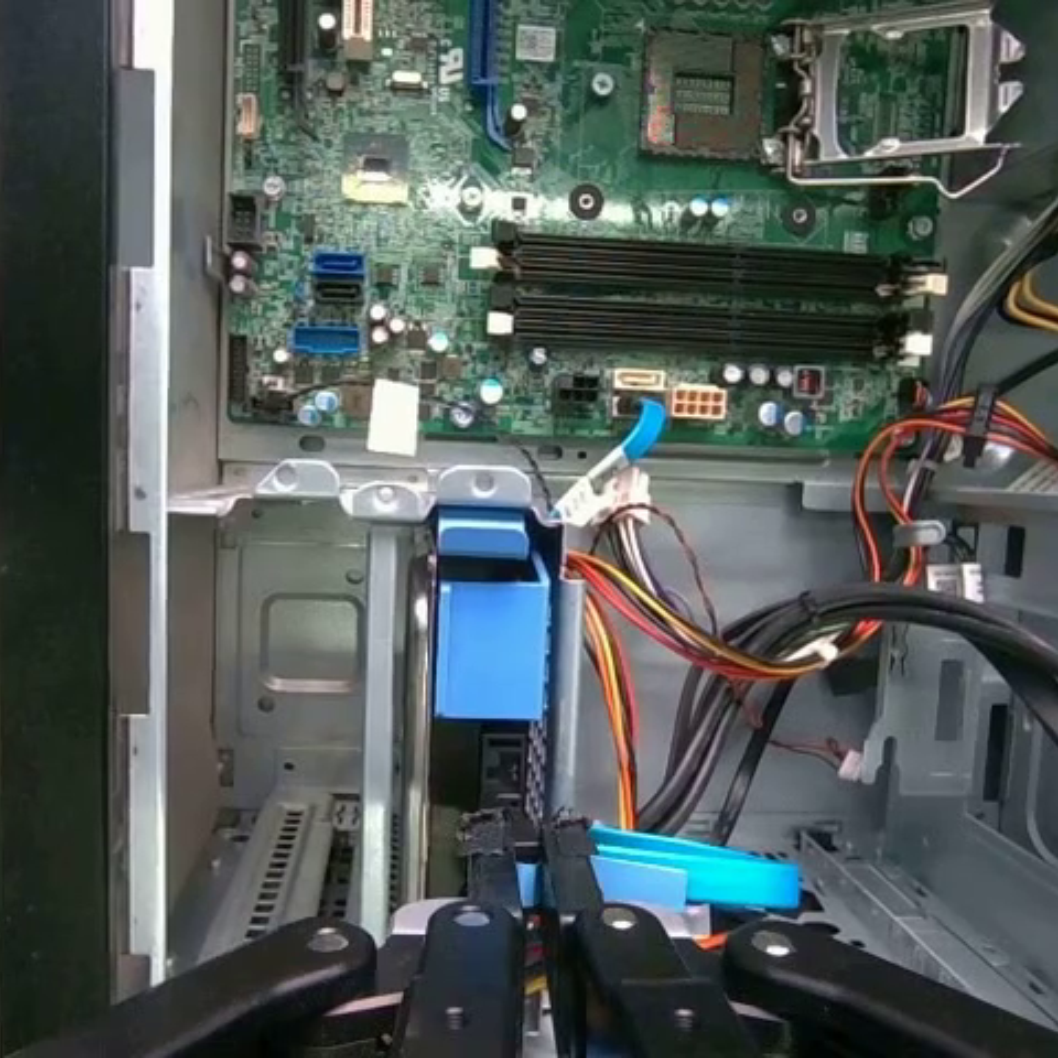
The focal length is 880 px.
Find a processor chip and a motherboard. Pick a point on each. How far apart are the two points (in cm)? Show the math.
Processor chip: at (699, 76), depth: about 30.2 cm
Motherboard: at (523, 210), depth: about 30.2 cm
Gap across the image: about 7.8 cm
Depth gap = 30.2 - 30.2 = 0.0 cm
Straight-line distance = sqrt(gap across the image^2 + depth gap^2) = sqrt(7.8^2 + 0.0^2) = 7.8 cm
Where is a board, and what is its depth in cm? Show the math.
Position in the image: (450, 181)
Edges: (258, 205), (936, 231)
Apparent size = sqrt((936 - 258)^2 + (231 - 205)^2) = 678 px
Physical size: about 24.1 cm
Depth = focal length * physical size / apparent size = 880 * 24.1 / 678 = 31.3 cm
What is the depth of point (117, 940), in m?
0.157
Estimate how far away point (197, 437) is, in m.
0.273
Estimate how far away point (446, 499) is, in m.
0.165
